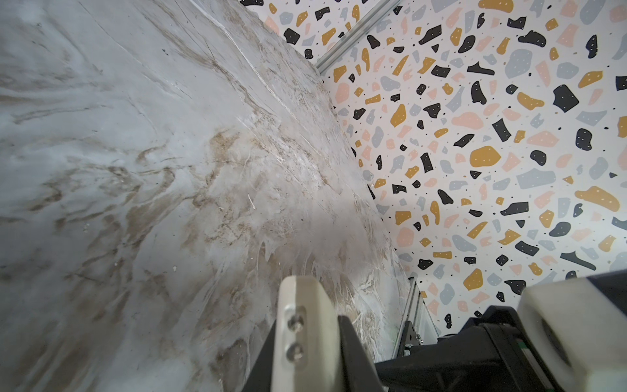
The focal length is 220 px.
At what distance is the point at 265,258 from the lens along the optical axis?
248 mm

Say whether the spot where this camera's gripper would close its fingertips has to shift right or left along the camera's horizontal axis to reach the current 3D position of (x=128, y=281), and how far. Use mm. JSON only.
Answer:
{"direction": "left", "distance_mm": 120}

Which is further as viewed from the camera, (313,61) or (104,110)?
(313,61)

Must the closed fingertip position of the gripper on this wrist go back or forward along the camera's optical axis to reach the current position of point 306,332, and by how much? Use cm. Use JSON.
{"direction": "back", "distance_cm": 2.9}

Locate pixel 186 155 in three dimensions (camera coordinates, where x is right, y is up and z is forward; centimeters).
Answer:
(-12.2, 4.7, 21.7)

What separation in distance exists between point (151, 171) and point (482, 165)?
736mm

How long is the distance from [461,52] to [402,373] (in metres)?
0.746

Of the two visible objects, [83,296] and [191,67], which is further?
[191,67]

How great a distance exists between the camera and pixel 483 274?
0.624m

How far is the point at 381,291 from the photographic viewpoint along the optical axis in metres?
0.466

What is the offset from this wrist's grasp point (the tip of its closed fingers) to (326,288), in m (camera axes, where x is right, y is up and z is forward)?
(0.025, -0.061, 0.223)

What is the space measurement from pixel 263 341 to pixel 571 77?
813mm

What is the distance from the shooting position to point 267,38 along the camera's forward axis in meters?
0.486

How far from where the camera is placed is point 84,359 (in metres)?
0.120

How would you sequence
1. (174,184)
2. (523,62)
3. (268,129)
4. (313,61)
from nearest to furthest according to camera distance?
(174,184)
(268,129)
(523,62)
(313,61)

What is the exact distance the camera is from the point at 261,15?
528 millimetres

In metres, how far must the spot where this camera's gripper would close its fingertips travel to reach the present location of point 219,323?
0.123

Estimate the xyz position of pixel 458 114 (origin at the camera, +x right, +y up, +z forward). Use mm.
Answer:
(414, 238, 608)

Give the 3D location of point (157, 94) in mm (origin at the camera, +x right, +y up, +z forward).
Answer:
(-149, 102, 216)

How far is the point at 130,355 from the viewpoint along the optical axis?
13.5 cm

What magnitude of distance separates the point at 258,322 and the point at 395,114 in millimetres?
676

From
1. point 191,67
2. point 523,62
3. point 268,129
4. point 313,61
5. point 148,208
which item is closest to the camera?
point 148,208

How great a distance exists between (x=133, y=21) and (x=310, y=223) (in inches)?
11.79

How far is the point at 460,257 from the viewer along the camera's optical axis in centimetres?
64.5

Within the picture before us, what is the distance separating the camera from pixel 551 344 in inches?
3.35

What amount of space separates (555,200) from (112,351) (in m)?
0.835

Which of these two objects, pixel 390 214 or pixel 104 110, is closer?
pixel 104 110
